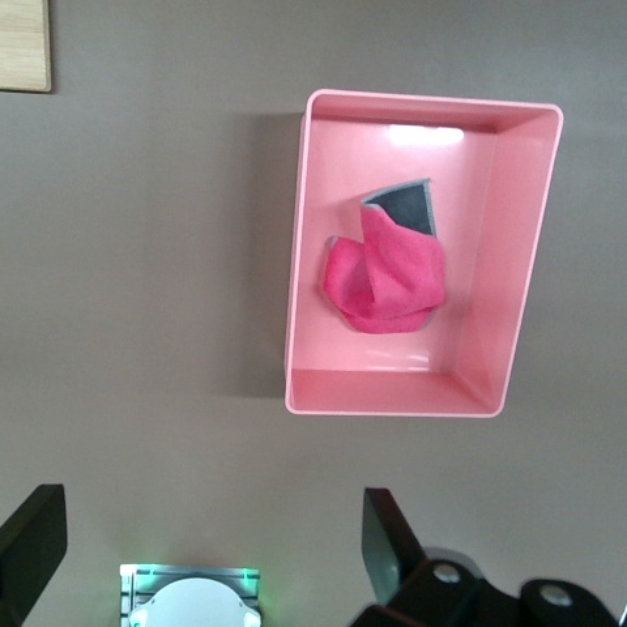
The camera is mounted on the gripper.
Input: Locate the cloth and estimate the distance from the camera (cm). Format: JSON
Output: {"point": [388, 278], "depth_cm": 54.8}
